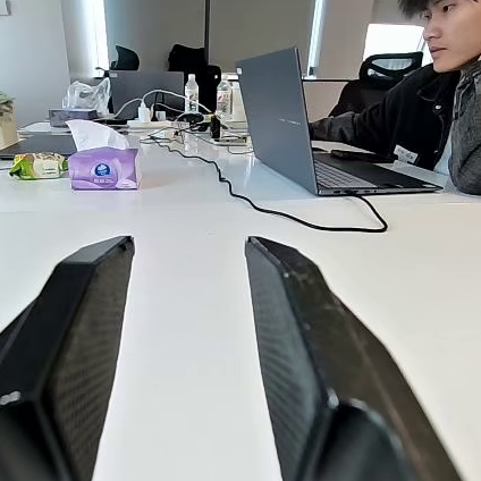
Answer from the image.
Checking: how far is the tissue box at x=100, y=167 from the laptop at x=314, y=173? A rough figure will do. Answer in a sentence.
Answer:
My estimate is 396 millimeters.
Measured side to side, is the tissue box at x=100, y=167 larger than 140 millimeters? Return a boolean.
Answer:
false
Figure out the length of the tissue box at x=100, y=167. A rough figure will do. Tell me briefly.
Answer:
Around 127 millimeters long.
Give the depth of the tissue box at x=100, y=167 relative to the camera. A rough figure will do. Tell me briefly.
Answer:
Around 645 millimeters.
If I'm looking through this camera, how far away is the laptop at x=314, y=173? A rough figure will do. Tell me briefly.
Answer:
619 millimeters, roughly.
